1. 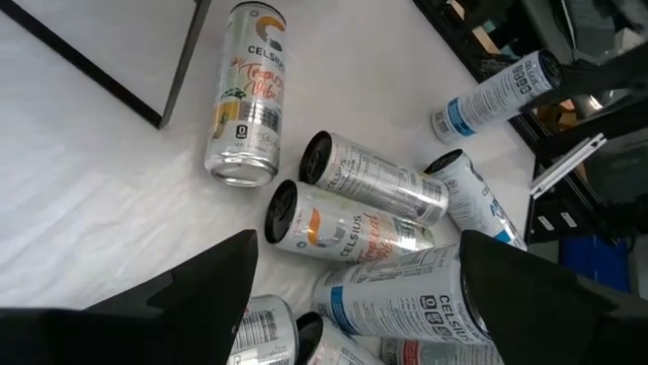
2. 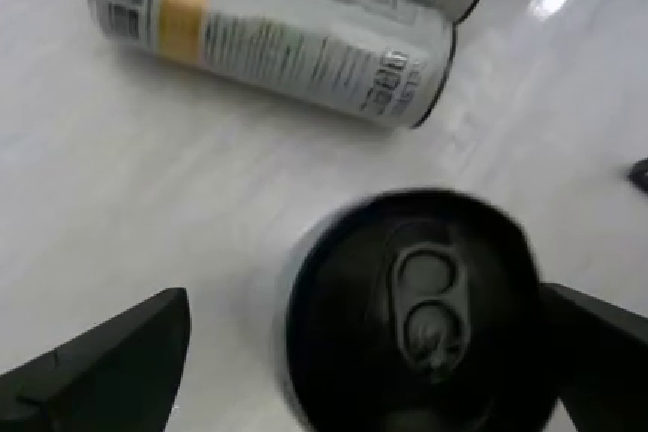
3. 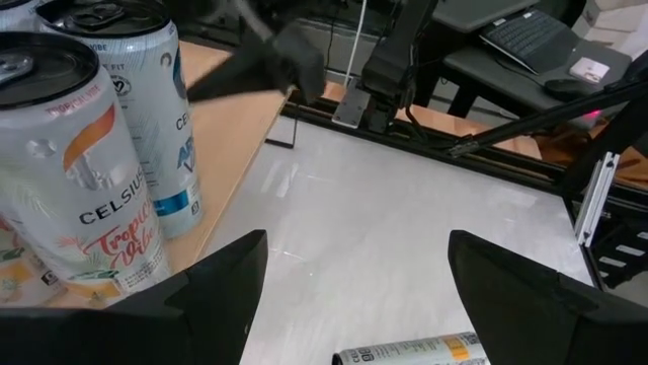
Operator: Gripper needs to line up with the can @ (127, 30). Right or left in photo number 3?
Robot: left
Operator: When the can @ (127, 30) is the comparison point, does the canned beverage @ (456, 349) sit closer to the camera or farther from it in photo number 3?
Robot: farther
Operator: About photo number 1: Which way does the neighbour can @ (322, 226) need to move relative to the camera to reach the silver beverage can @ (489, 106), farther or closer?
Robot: farther
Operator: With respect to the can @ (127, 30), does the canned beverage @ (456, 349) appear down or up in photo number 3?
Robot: down
